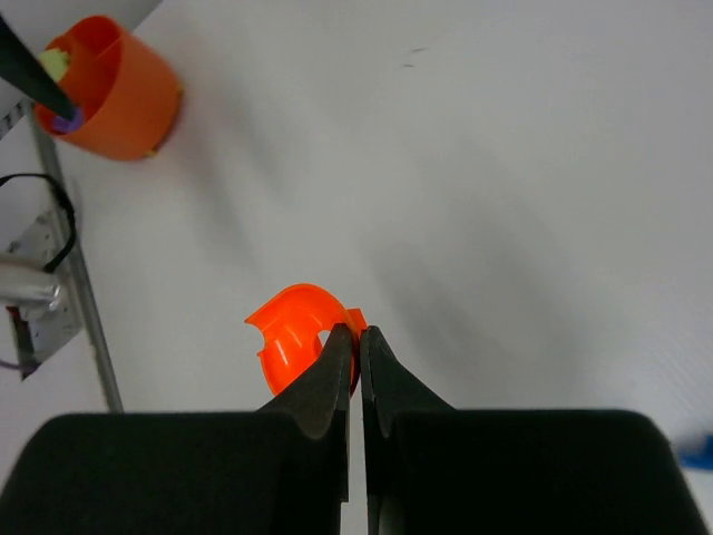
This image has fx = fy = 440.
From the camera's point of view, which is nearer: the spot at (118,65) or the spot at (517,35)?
The spot at (517,35)
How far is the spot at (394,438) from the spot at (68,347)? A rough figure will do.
Around 0.63m
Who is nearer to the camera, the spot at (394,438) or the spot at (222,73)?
The spot at (394,438)
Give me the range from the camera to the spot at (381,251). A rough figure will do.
Around 0.40m
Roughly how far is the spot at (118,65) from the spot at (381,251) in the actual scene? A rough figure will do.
Around 0.37m
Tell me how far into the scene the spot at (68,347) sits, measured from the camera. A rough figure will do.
Around 0.54m
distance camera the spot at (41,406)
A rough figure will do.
Around 0.54m
